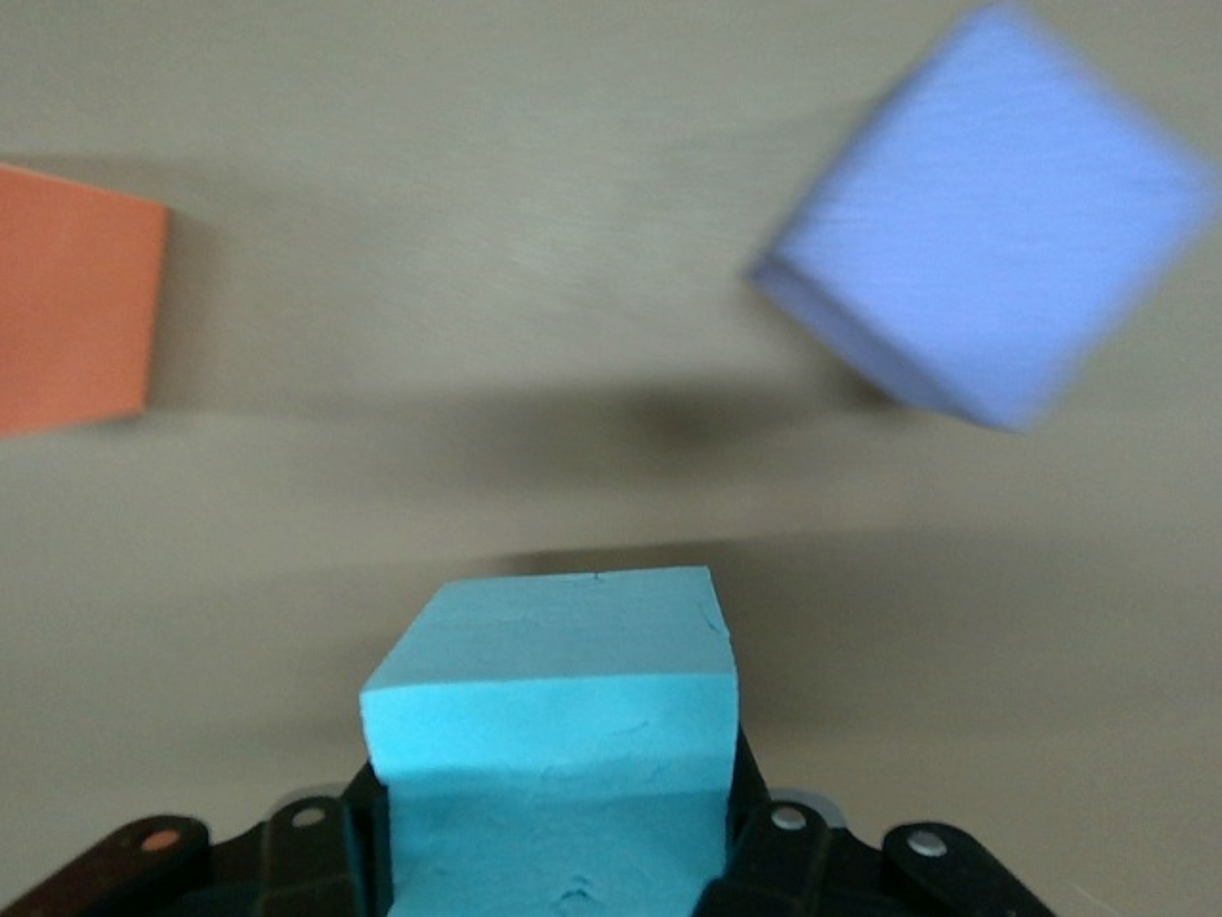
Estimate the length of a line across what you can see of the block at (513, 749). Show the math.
Physical size ≈ 5.9 cm
Edge pixels: (371, 756), (733, 739)
Size in pixels = √((733 - 371)² + (756 - 739)²) = 362 px
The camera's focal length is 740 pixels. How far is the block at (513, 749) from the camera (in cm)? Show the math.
Distance = focal length · physical size / size in pixels = 740 · 5.9 / 362 = 12.1 cm
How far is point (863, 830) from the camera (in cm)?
23.2
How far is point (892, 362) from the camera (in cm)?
16.4
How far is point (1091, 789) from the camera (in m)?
0.228
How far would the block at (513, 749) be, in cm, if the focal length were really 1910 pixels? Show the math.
Distance = focal length · physical size / size in pixels = 1910 · 5.9 / 362 = 31.1 cm
